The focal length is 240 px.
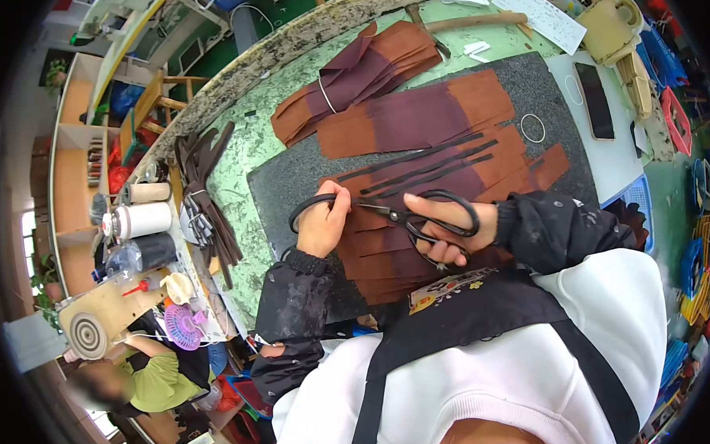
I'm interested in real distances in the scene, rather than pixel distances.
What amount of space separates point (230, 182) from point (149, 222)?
0.274 m

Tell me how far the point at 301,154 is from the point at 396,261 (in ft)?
0.803

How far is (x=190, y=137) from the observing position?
47.4cm

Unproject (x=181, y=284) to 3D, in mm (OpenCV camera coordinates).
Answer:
(-446, 161, 493)

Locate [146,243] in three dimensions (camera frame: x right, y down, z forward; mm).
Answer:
(-551, 58, 467)

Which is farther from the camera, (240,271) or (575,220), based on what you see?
(240,271)

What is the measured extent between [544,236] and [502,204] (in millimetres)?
65

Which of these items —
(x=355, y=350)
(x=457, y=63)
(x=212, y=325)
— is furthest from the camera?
(x=212, y=325)

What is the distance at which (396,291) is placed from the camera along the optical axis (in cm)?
40.1

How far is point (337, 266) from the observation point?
0.422 metres

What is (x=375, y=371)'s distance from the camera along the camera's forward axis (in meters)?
0.232

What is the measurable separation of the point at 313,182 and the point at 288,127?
11.3 cm

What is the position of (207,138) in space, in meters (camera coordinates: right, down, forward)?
(-0.360, -0.201, 0.489)

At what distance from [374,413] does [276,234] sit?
352mm

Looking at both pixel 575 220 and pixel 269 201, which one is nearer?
pixel 575 220

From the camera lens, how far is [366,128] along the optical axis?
36.9 cm

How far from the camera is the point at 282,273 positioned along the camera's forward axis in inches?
11.67

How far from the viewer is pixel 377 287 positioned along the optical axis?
15.63 inches

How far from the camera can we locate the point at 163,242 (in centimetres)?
50.9

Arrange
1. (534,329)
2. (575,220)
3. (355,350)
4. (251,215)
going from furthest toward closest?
(251,215)
(355,350)
(575,220)
(534,329)

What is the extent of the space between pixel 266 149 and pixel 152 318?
85.0 centimetres

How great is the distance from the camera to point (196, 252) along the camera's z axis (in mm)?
549

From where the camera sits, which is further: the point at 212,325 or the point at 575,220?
the point at 212,325
